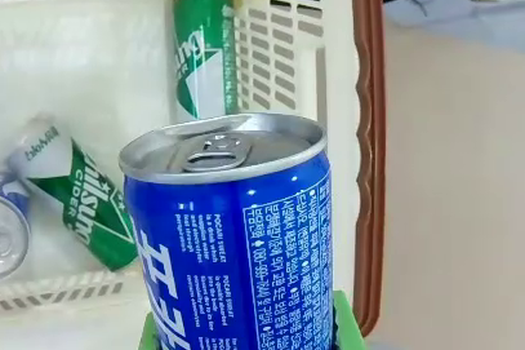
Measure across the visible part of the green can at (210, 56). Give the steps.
Actual size ≈ 4.9 cm
Endpoints: (176, 58), (235, 55)
Apparent size = √((235 - 176)² + (58 - 55)²) = 59 px
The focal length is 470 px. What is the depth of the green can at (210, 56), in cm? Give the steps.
Depth = focal length × actual size / apparent size = 470 × 4.9 / 59 = 39.0 cm
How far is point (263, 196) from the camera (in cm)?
9.7
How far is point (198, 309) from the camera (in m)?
0.106
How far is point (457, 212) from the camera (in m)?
0.582
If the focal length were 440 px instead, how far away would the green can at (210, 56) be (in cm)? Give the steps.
Depth = focal length × actual size / apparent size = 440 × 4.9 / 59 = 36.5 cm
